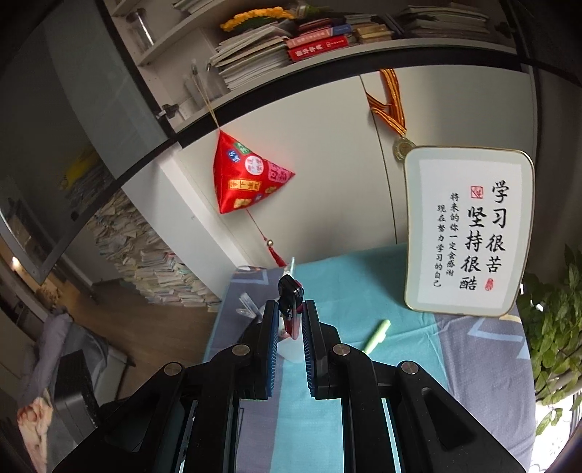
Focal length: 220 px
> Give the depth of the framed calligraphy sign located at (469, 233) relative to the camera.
approximately 22.2 cm
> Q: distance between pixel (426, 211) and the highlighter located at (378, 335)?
approximately 19.0 cm
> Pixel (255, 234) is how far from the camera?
approximately 74.2 cm
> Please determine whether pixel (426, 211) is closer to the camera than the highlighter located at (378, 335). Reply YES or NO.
YES
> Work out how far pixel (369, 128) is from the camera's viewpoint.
approximately 43.5 cm
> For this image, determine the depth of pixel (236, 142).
approximately 47.0 cm
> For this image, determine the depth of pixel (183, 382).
approximately 6.2 cm
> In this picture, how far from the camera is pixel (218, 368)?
approximately 6.8 cm
